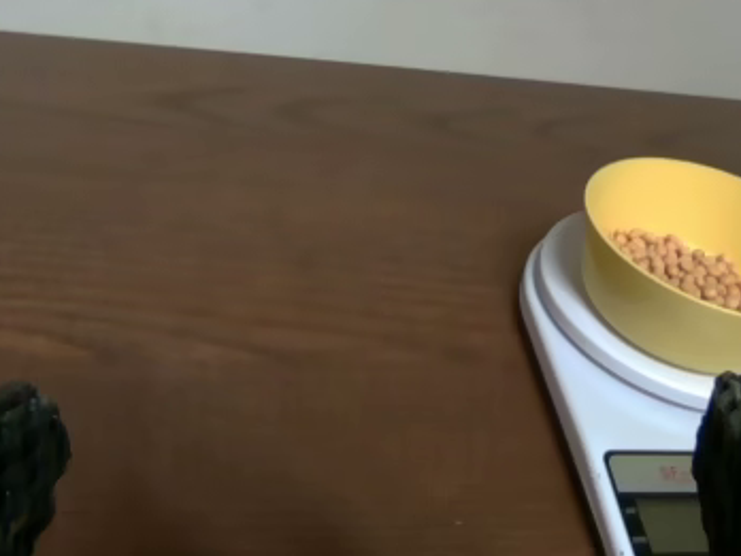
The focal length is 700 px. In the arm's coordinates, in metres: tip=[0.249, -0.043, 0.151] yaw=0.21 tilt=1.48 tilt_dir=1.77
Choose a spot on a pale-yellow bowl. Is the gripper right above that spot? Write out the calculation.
Pale-yellow bowl: at (676, 199)
Going straight down, the gripper lands: below the picture
Offset right in the picture: about 0.169 m
Offset up in the picture: about 0.244 m
Picture right, in the arm's axes = (cos(yaw), sin(yaw)) = (cos(0.21), sin(0.21)) = (0.978, 0.208)
Picture up, in the arm's axes = (-sin(yaw), cos(yaw)) = (-0.208, 0.978)
Move = offset right * picture right + offset up * picture up = 0.169 * (0.978, 0.208) + 0.244 * (-0.208, 0.978) = (0.115, 0.274) m
Target = tip + move = (0.249, -0.043) + (0.115, 0.274) = (0.364, 0.231) m
Length of the move = sqrt(0.115^2 + 0.274^2) = 0.297 m
Lined up (within 0.02 m)? 0.297 >= 0.02, so no
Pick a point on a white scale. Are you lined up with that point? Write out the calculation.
White scale: at (629, 401)
Going straight down, the gripper lands: below the picture
Offset right in the picture: about 0.127 m
Offset up in the picture: about 0.142 m
Picture right, in the arm's axes = (cos(yaw), sin(yaw)) = (cos(0.21), sin(0.21)) = (0.978, 0.208)
Picture up, in the arm's axes = (-sin(yaw), cos(yaw)) = (-0.208, 0.978)
Move = offset right * picture right + offset up * picture up = 0.127 * (0.978, 0.208) + 0.142 * (-0.208, 0.978) = (0.095, 0.165) m
Target = tip + move = (0.249, -0.043) + (0.095, 0.165) = (0.344, 0.122) m
Length of the move = sqrt(0.095^2 + 0.165^2) = 0.190 m
Lined up (within 0.02 m)? 0.190 >= 0.02, so no
